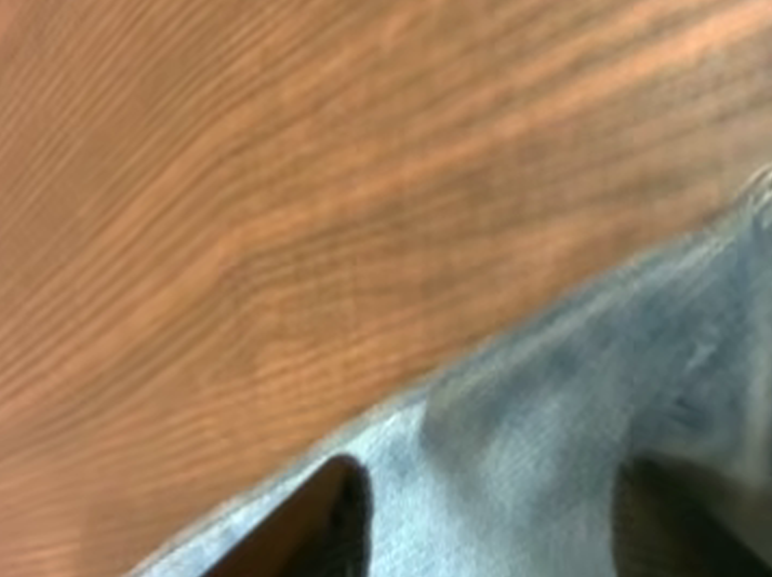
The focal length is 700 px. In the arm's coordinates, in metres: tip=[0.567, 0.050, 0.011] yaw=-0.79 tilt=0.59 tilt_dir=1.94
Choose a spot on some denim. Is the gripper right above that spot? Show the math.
Denim: pixel (684, 366)
Going straight down, the gripper lands at: (528, 457)
Gap right in the picture ≈ 0.022 m
Gap up in the picture ≈ 0.019 m
Picture right, in the arm's axes = (cos(yaw), sin(yaw)) = (cos(-0.79), sin(-0.79)) = (0.704, -0.710)
Picture up, in the arm's axes = (-sin(yaw), cos(yaw)) = (0.710, 0.704)
Move = gap right × picture right + gap up × picture up = 0.022 × (0.704, -0.710) + 0.019 × (0.710, 0.704) = (0.029, -0.002) m
Target = tip + move = (0.567, 0.050) + (0.029, -0.002) = (0.596, 0.048) m
Length of the move = √(0.029² + (-0.002)²) = 0.029 m
Lined up (within 0.02 m)? 0.029 ≥ 0.02, so no
